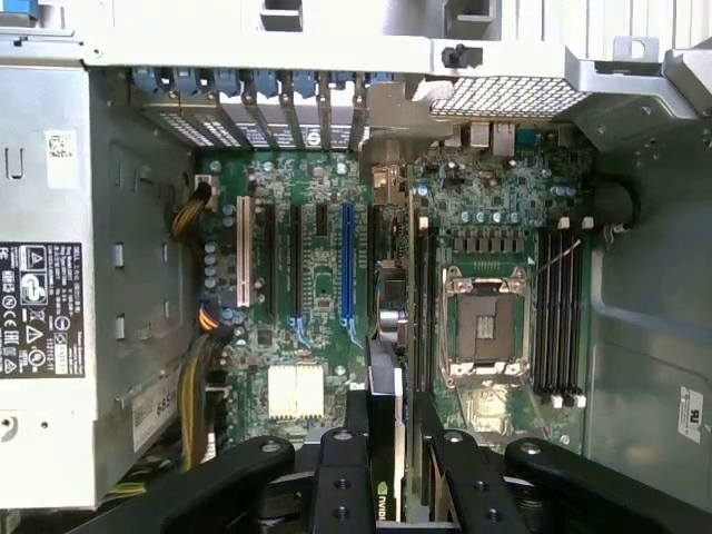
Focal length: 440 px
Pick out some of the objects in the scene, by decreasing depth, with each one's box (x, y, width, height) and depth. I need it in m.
- green motherboard: [200, 128, 393, 323]; 0.344 m
- metal computer case: [0, 0, 712, 510]; 0.225 m

